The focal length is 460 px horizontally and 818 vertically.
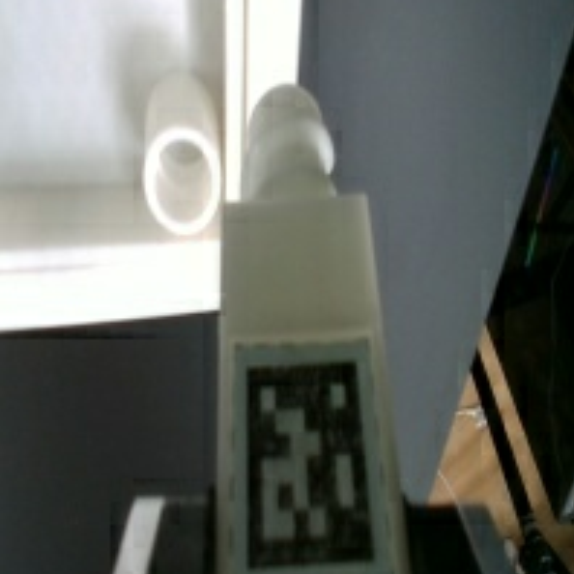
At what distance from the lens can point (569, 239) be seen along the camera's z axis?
1083 mm

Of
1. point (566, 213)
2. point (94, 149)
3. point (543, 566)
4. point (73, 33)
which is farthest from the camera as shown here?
point (566, 213)

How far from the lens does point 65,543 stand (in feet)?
1.090

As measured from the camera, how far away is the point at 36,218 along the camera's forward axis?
0.213 metres

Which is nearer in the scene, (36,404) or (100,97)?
(100,97)

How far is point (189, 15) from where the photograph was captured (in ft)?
0.644

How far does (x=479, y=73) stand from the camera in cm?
23.8

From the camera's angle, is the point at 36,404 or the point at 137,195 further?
the point at 36,404

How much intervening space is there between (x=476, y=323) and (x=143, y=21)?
9.32 inches

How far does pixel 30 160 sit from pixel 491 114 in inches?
9.11

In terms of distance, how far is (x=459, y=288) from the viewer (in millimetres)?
298

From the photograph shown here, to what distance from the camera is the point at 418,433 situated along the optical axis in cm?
35.2

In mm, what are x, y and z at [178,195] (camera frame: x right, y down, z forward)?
(-51, -24, 213)

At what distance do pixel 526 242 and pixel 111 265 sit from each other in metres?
1.220

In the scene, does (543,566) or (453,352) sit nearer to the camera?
(453,352)

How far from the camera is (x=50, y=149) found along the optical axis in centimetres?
20.8

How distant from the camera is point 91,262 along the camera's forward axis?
20.6 centimetres

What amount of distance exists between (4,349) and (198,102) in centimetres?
14.4

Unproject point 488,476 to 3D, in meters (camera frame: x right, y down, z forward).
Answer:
(0.740, 0.393, 1.707)

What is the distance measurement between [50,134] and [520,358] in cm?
123.9

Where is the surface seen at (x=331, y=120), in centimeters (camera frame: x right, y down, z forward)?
(2.3, -4.8, 23.3)

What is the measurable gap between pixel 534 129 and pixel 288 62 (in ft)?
0.509

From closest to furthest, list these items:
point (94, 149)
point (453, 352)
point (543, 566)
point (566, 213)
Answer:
point (94, 149), point (453, 352), point (543, 566), point (566, 213)
